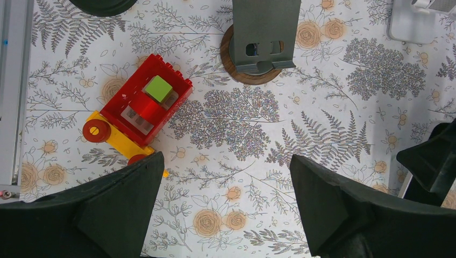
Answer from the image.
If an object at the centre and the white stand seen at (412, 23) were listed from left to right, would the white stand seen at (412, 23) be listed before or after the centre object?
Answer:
after
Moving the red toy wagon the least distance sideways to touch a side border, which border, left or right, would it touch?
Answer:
left
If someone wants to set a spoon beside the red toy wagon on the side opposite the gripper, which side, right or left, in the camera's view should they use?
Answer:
left
